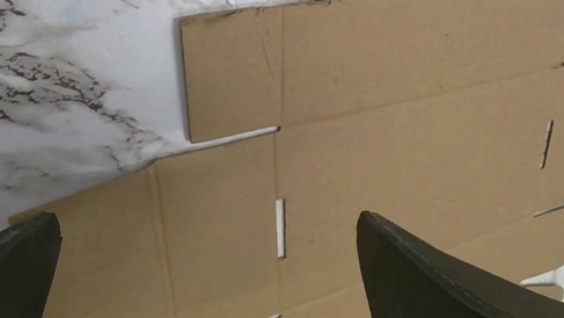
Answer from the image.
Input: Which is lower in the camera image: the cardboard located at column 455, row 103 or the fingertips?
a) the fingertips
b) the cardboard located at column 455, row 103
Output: a)
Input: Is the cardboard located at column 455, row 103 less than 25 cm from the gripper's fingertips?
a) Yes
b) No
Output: a)
